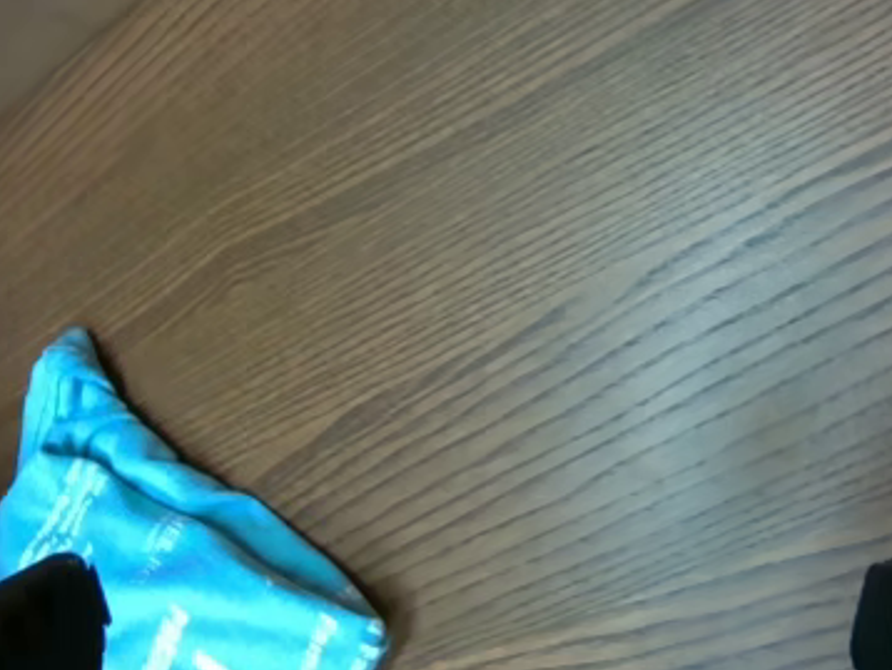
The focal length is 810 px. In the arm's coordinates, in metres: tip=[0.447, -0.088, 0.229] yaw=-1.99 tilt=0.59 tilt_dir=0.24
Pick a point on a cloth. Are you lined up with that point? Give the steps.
Cloth: pixel (245, 638)
Where the gripper would land: (714, 411)
Gap right in the picture: about -0.202 m
Gap up in the picture: about -0.109 m
Picture right, in the arm's axes = (cos(yaw), sin(yaw)) = (cos(-1.99), sin(-1.99)) = (-0.407, -0.913)
Picture up, in the arm's axes = (-sin(yaw), cos(yaw)) = (0.913, -0.407)
Move = gap right * picture right + gap up * picture up = -0.202 * (-0.407, -0.913) + (-0.109) * (0.913, -0.407) = (-0.017, 0.229) m
New position = tip + move = (0.447, -0.088) + (-0.017, 0.229) = (0.430, 0.141) m
Length of the move = sqrt((-0.017)^2 + 0.229^2) = 0.230 m
Lined up (within 0.02 m)? 0.230 >= 0.02, so no
